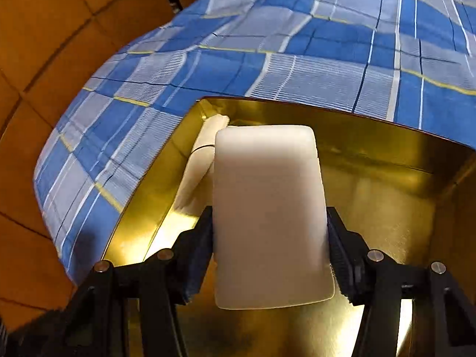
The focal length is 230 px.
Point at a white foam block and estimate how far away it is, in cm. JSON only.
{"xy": [269, 214], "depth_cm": 10.3}
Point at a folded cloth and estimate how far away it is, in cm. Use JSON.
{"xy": [201, 159], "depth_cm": 20.9}
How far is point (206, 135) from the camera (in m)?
0.221
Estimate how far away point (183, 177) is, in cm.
21.6
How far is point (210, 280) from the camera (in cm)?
17.1
